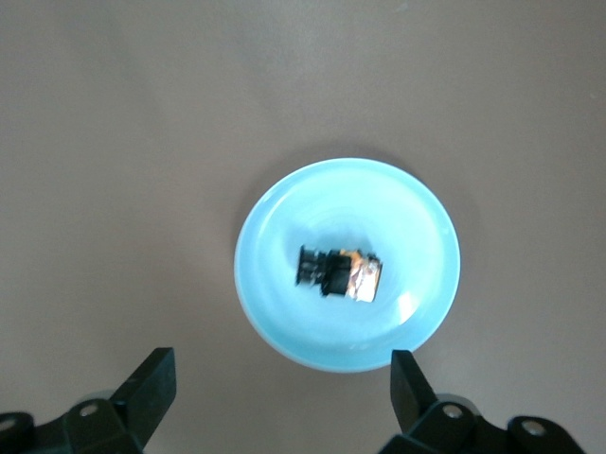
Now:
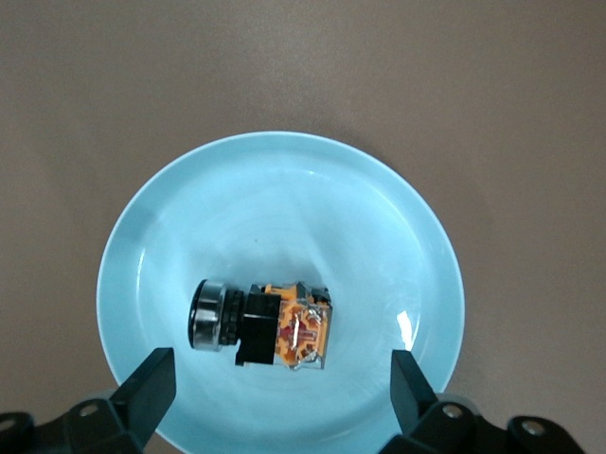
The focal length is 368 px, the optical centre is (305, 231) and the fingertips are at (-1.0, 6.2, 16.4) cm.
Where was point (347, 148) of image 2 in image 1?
[398, 171]
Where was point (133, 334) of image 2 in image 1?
[252, 277]
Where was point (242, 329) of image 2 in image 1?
[328, 275]
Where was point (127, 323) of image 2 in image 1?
[250, 269]
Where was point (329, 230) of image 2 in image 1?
[380, 218]
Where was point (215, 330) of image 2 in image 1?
[312, 275]
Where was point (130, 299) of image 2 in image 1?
[252, 255]
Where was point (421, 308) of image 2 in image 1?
[434, 268]
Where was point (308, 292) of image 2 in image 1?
[365, 255]
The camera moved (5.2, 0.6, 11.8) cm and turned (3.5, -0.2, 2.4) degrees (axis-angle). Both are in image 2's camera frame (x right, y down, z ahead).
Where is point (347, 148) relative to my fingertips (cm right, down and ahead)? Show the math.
Match in image 1: (398, 171)
Lens distortion: small
With the camera's turn undone = (398, 171) rotated by (-3.5, 0.2, -2.4) degrees = (396, 190)
Shift in x = 396 - 347 = 49 px
Pixels from centre = 396 - 305 = 91 px
Depth = (focal length * move right - pixels from centre * move ahead) / shift = (368 * 5.2 - 91 * 11.8) / 49 = (1913.6 - 1073.8) / 49 = 839.8 / 49 = 17.1 cm
Right of the camera = (x - centre x) * depth / focal length = (347 - 305) * 17.1 / 368 = 2.0 cm
Down from the camera = (y - centre y) * depth / focal length = (148 - 231) * 17.1 / 368 = -3.9 cm
From the fingertips = (right, down, depth) - fingertips = (2.0, -3.9, 17.1) - (-1.0, 6.2, 16.4) = (3.0, -10.1, 0.7) cm
Between the fingers? no
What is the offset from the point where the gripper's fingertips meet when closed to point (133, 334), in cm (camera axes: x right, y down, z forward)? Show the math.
Match in image 1: (252, 277)
Lens distortion: small
With the camera's turn undone = (252, 277) rotated by (-3.5, 0.2, -2.4) degrees = (255, 302)
Shift in x = 255 - 133 = 122 px
Pixels from centre = 255 - 305 = -50 px
Depth = (focal length * move right - pixels from centre * move ahead) / shift = (368 * 5.2 - (-50) * 11.8) / 122 = (1913.6 - (-590)) / 122 = 2503.6 / 122 = 20.5 cm
Right of the camera = (x - centre x) * depth / focal length = (133 - 305) * 20.5 / 368 = -9.6 cm
Down from the camera = (y - centre y) * depth / focal length = (334 - 231) * 20.5 / 368 = 5.7 cm
From the fingertips = (right, down, depth) - fingertips = (-9.6, 5.7, 20.5) - (-1.0, 6.2, 16.4) = (-8.6, -0.5, 4.1) cm
Between the fingers? no
